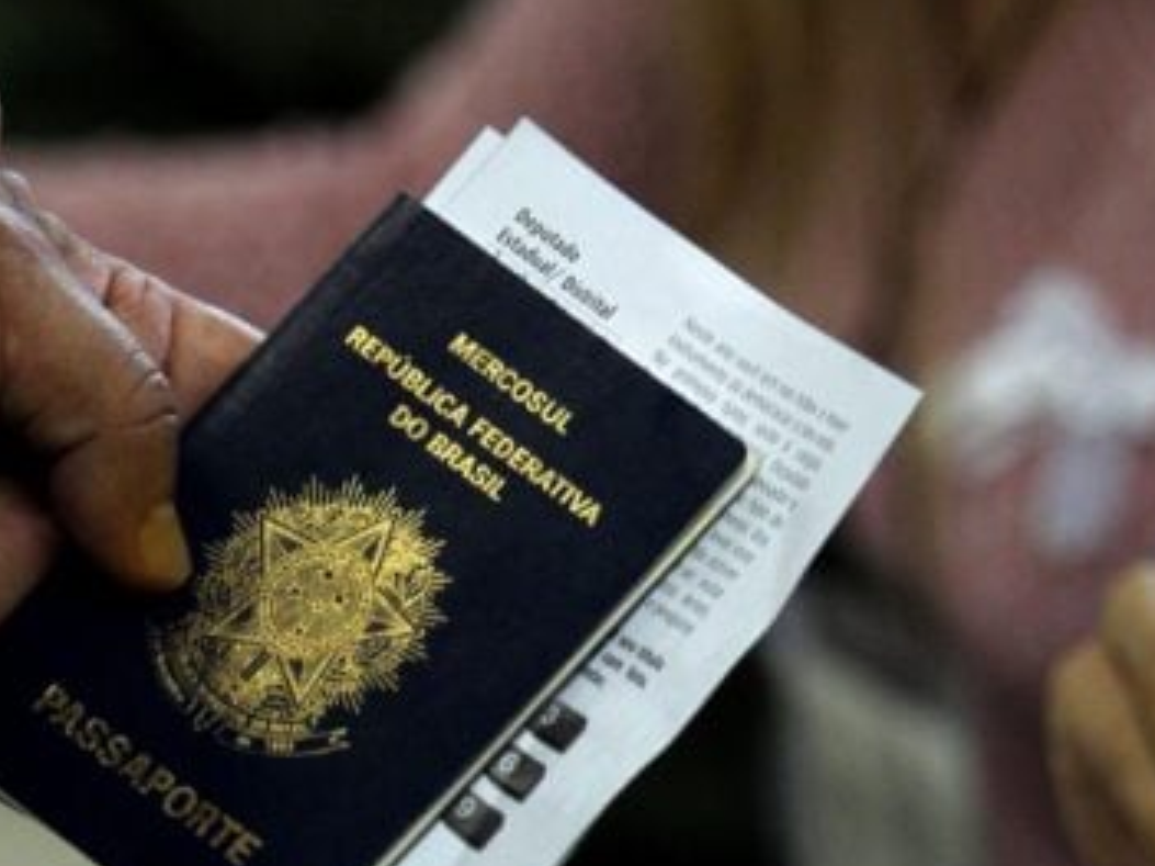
real length of the blue passport cover?
Answer:
around 0.125 meters
Edge to edge, how wide is the blue passport cover?
Answer:
around 0.076 meters
Guess how far the blue passport cover is from the lens.
Answer:
around 0.815 meters
